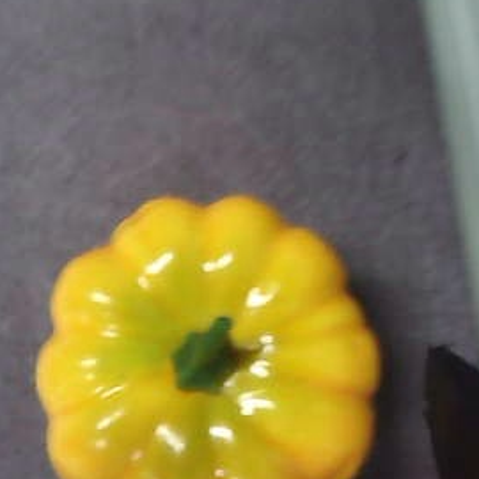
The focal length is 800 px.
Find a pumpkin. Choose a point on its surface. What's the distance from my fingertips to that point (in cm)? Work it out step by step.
Where the fingertips would meet: at (201, 377), depth ≈ 12.3 cm
Pumpkin: at (210, 369), depth ≈ 16.5 cm
Ahead = object depth - fingertip depth = 16.5 - 12.3 = 4.2 cm
Right of the fingertips ≈ 0.2 cm
Down from the fingertips ≈ 0.8 cm
Straight-line distance = √(ahead² + right² + down²) = √(4.2² + 0.2² + 0.8²) = 4.3 cm
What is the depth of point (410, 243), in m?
0.229
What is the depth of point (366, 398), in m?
0.172
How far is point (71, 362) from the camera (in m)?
0.172
